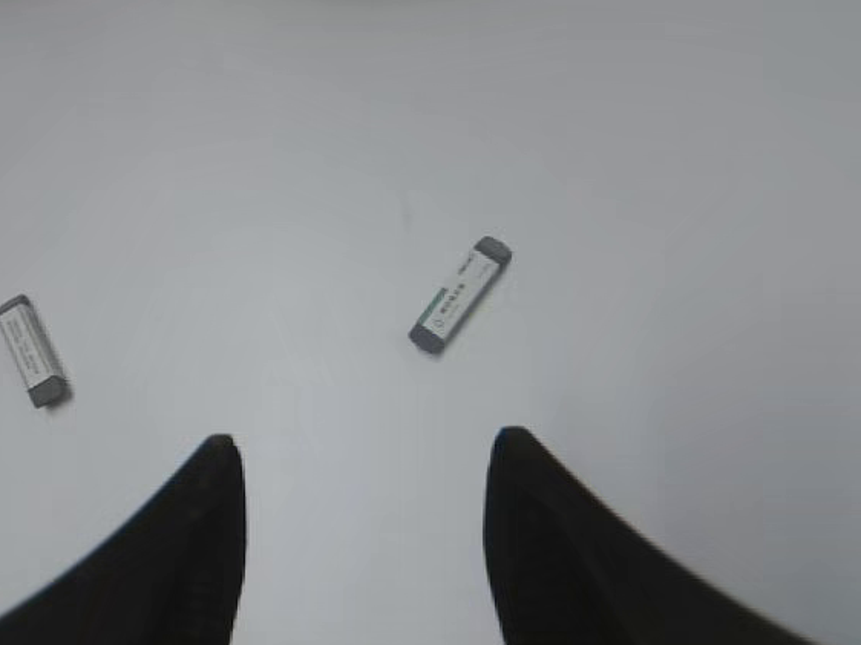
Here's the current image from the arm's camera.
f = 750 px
I need the length of the eraser located at (487, 258). [centimetres] A rough figure will do. Leave out the unit. 6
is the eraser located at (487, 258) thinner than 4 cm across yes
